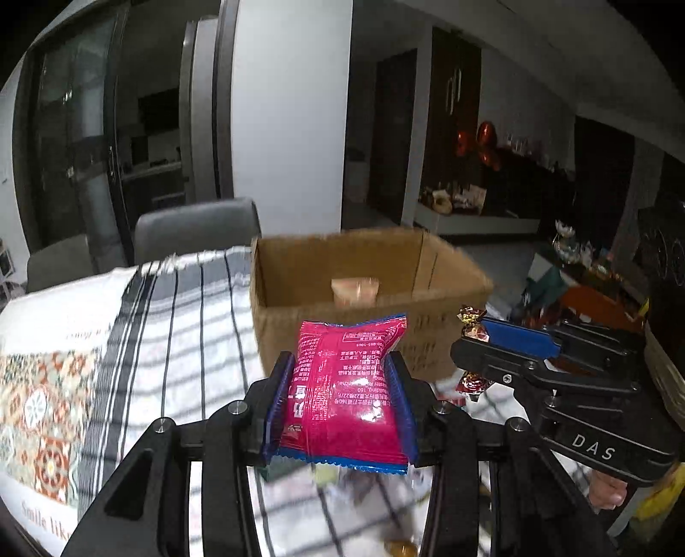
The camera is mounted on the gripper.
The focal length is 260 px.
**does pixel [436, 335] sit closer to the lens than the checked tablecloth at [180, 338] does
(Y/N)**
Y

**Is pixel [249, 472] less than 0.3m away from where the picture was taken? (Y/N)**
Y

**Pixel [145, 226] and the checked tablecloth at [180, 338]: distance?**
That's roughly 425mm.

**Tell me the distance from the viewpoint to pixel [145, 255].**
The camera is 566mm from pixel [145, 255].

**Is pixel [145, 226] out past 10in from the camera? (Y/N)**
Y

